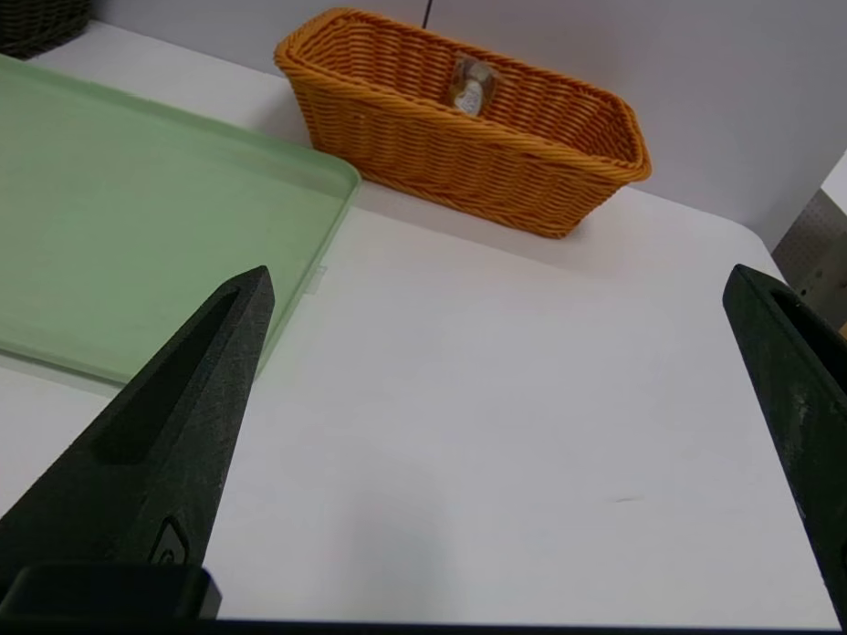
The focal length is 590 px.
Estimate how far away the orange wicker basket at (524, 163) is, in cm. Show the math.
Actual span ≈ 26.2 cm
Opposite edges: (278, 67), (630, 181)
Span in pixels = √((630 - 278)² + (181 - 67)²) = 370 px
Distance from the camera = focal length × actual span / span in pixels = 590 × 26.2 / 370 = 41.8 cm
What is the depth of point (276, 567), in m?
0.235
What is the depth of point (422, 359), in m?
0.349
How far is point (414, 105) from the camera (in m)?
0.416
